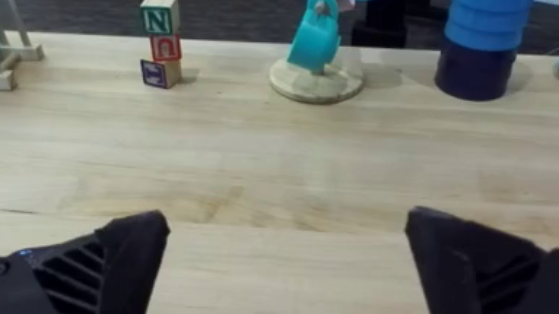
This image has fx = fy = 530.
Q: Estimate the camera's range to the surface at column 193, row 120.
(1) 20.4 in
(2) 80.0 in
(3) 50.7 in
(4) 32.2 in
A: 1
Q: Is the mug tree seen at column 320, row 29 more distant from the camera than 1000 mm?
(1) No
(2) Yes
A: 1
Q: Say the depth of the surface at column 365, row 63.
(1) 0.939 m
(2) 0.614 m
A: 2
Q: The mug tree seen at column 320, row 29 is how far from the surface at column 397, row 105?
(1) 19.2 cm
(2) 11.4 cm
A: 2
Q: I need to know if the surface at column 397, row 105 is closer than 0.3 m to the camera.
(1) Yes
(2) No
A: 2
